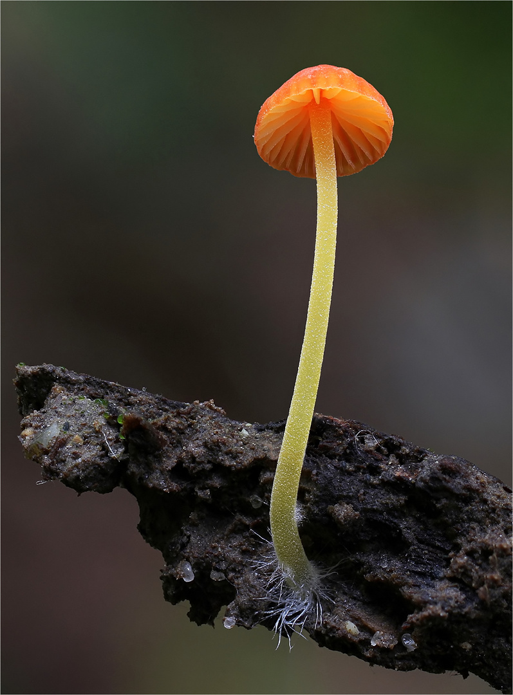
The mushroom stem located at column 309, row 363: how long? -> Roughly 3.3cm
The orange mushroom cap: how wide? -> Roughly 1.0cm
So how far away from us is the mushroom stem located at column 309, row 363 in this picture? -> Roughly 5.7cm
